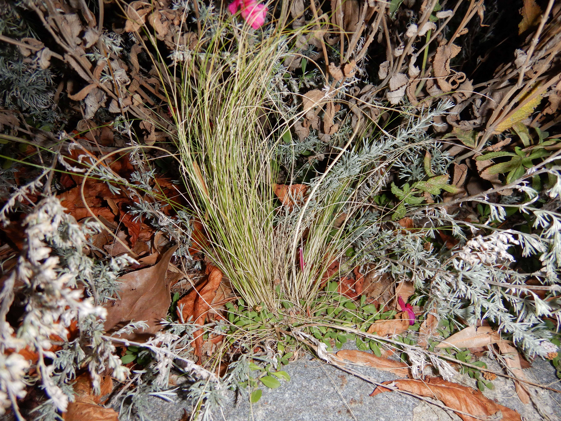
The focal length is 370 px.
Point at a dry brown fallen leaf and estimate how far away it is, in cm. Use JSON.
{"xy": [200, 304], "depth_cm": 42.3}
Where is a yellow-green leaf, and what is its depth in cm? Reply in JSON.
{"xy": [520, 112], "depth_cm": 39.1}
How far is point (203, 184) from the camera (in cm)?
41.2
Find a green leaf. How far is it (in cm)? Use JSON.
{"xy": [494, 155], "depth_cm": 40.4}
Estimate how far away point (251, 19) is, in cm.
37.2
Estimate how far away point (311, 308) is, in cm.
44.1
